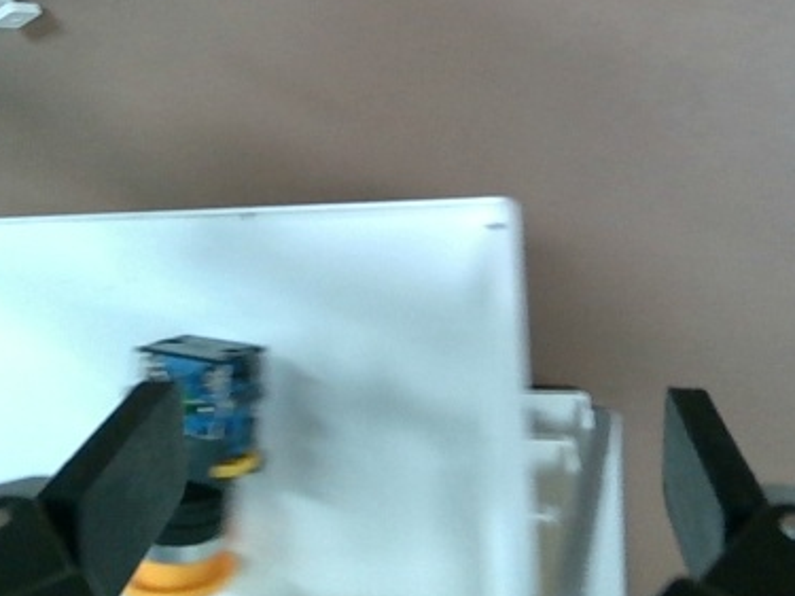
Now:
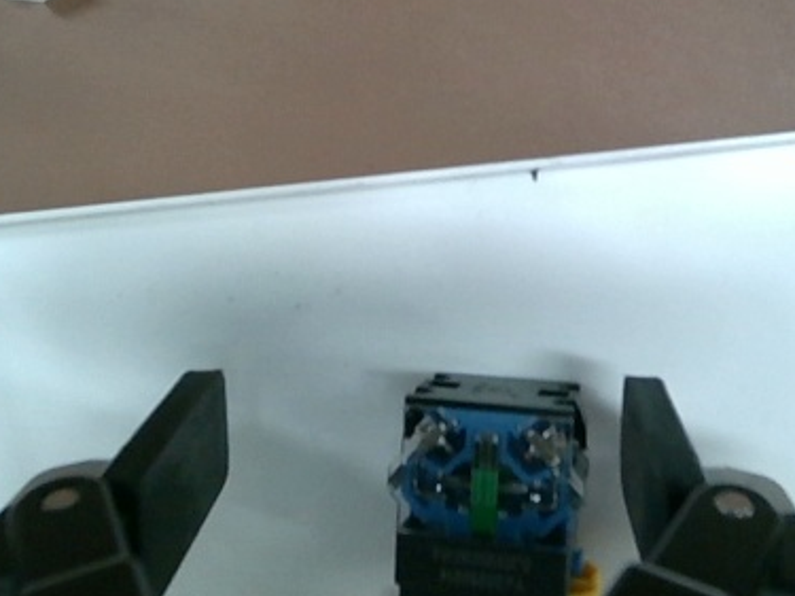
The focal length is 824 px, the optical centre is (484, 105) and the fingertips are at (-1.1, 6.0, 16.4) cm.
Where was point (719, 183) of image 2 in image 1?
[347, 230]
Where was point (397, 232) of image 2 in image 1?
[166, 248]
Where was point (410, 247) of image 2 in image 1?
[173, 257]
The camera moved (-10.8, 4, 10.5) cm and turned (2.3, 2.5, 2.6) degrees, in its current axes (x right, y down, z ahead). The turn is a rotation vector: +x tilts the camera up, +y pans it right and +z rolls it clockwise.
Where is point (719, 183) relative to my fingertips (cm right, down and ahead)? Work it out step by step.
Same point in image 1: (347, 230)
Lens distortion: small
With the camera's turn undone = (347, 230) rotated by (-2.3, -2.5, -2.6) degrees = (315, 272)
Parallax in x = 315 − 719 = -404 px
Pixels from centre = 315 − 484 = -169 px
Depth = (focal length × move right − pixels from centre × move ahead) ÷ parallax = (824 × (-10.8) − (-169) × 10.5) ÷ (-404) = (-8899.2 − (-1774.5)) ÷ (-404) = -7124.7 ÷ (-404) = 17.6 cm
Right of the camera = (x − centre x) × depth ÷ focal length = (719 − 484) × 17.6 ÷ 824 = 5.0 cm
Down from the camera = (y − centre y) × depth ÷ focal length = (183 − 105) × 17.6 ÷ 824 = 1.7 cm
Offset = (right, down, depth) − fingertips = (5.0, 1.7, 17.6) − (-1.1, 6.0, 16.4) = (6.1, -4.3, 1.2) cm
Between the fingers? no
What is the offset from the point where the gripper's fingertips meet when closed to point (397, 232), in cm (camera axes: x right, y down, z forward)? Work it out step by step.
Same point in image 1: (166, 248)
Lens distortion: small
With the camera's turn undone = (166, 248) rotated by (-2.3, -2.5, -2.6) degrees = (129, 301)
Parallax in x = 129 − 397 = -268 px
Pixels from centre = 129 − 484 = -355 px
Depth = (focal length × move right − pixels from centre × move ahead) ÷ parallax = (824 × (-10.8) − (-355) × 10.5) ÷ (-268) = (-8899.2 − (-3727.5)) ÷ (-268) = -5171.7 ÷ (-268) = 19.3 cm
Right of the camera = (x − centre x) × depth ÷ focal length = (397 − 484) × 19.3 ÷ 824 = -2.0 cm
Down from the camera = (y − centre y) × depth ÷ focal length = (232 − 105) × 19.3 ÷ 824 = 3.0 cm
Offset = (right, down, depth) − fingertips = (-2.0, 3.0, 19.3) − (-1.1, 6.0, 16.4) = (-0.9, -3.0, 2.9) cm
Between the fingers? no
